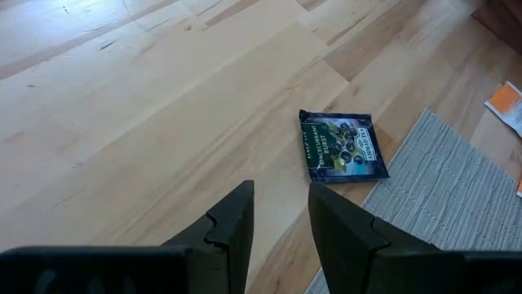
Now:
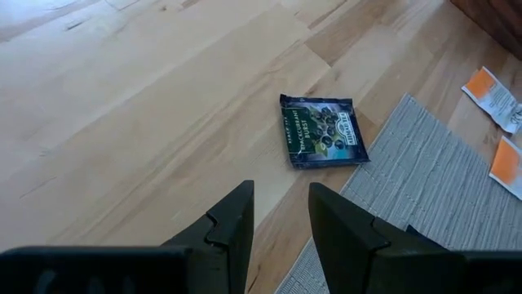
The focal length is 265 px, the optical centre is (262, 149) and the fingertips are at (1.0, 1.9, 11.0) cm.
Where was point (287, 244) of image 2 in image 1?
[305, 261]
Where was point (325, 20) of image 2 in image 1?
[344, 36]
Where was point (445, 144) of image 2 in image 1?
[468, 161]
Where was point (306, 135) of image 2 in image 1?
[325, 151]
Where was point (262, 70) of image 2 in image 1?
[281, 86]
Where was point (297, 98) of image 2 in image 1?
[316, 113]
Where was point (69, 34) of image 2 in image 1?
[102, 53]
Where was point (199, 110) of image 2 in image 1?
[221, 125]
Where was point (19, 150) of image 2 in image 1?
[54, 162]
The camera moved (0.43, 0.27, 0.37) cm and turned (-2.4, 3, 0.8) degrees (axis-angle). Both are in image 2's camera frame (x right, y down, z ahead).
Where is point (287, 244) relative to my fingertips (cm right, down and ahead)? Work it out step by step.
Same point in image 1: (305, 261)
Lens distortion: small
Without the rotation = (305, 261) rotated by (2.4, -3, -0.8) degrees = (292, 247)
Shift in x = 292 - 287 = 5 px, too small to triangulate
Depth by eye ~ 18.7 cm
Right of the camera = (x - centre x) * depth / focal length = (287 - 262) * 18.7 / 265 = 1.8 cm
Down from the camera = (y - centre y) * depth / focal length = (244 - 149) * 18.7 / 265 = 6.7 cm
Offset = (right, down, depth) - fingertips = (1.8, 6.7, 18.7) - (1.0, 1.9, 11.0) = (0.8, 4.8, 7.7) cm
Between the fingers? no
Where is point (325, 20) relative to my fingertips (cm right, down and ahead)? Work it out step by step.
Same point in image 1: (344, 36)
Lens distortion: small
Without the rotation = (344, 36) rotated by (2.4, -3, -0.8) degrees = (329, 23)
Shift in x = 329 - 325 = 4 px, too small to triangulate
Depth by eye ~ 29.1 cm
Right of the camera ~ 7.0 cm
Down from the camera ~ -14.3 cm
Offset = (right, down, depth) - fingertips = (7.0, -14.3, 29.1) - (1.0, 1.9, 11.0) = (6.0, -16.2, 18.1) cm
Between the fingers? no
